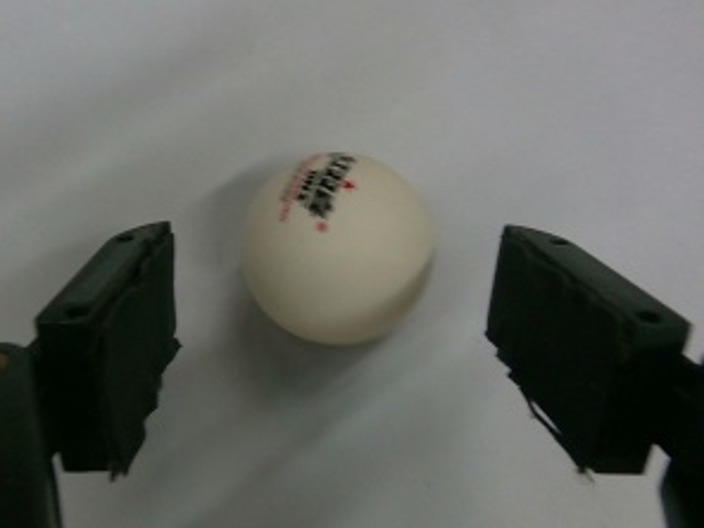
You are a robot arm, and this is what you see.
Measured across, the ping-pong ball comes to 36 mm.
